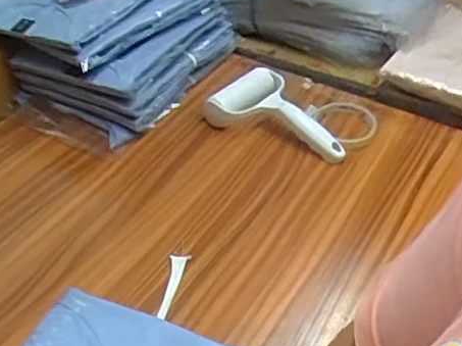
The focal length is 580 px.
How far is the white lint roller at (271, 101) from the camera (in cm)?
77.1
